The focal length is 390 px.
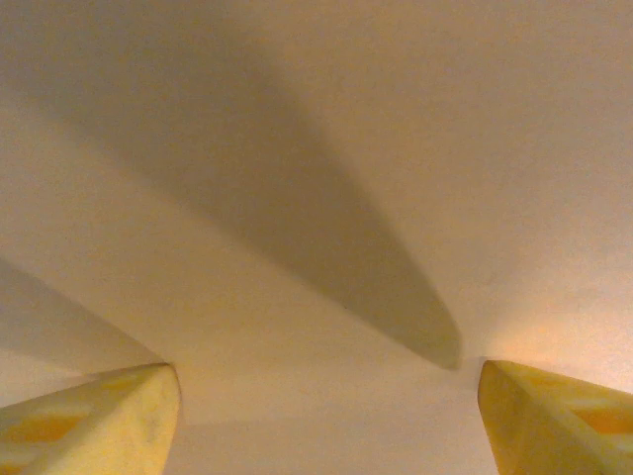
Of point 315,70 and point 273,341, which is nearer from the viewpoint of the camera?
point 315,70

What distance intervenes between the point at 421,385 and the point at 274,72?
0.08 metres

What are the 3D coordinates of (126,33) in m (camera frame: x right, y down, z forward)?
(-0.032, -0.034, 0.064)

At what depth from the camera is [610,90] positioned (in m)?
0.07

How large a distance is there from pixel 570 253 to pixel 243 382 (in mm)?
80

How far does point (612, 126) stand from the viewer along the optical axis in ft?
0.24

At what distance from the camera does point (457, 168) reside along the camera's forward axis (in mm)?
74

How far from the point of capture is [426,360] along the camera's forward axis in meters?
0.09

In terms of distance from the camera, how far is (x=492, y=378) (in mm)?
86

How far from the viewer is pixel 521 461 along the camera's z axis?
0.246 ft

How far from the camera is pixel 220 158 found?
72 millimetres

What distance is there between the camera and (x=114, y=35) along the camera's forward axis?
64mm

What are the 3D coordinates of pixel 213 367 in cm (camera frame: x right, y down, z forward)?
(-2.6, 3.1, 9.2)

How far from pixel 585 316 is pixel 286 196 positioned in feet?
0.24

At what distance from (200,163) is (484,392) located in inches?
3.20

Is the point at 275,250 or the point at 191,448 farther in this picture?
the point at 191,448

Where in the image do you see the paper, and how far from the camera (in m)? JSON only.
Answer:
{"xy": [316, 148], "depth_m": 0.072}
